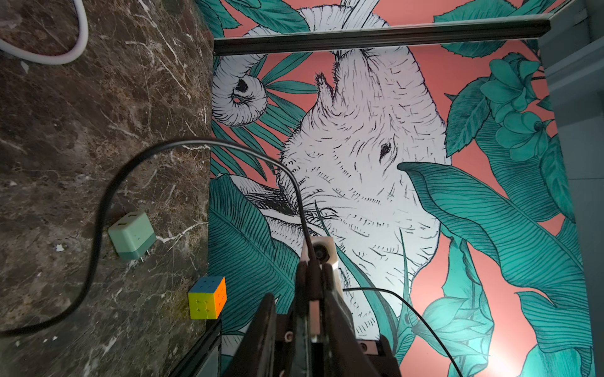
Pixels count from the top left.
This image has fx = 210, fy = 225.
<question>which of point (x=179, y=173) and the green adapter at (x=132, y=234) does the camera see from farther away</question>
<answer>point (x=179, y=173)</answer>
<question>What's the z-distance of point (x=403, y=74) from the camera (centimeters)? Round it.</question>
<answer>63cm</answer>
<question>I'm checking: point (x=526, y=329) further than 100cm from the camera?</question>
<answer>no</answer>
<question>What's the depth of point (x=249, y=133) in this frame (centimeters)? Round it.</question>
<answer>64cm</answer>
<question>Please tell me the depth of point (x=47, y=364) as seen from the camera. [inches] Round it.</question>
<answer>8in</answer>
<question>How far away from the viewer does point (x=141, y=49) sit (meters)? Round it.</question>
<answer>0.32m</answer>
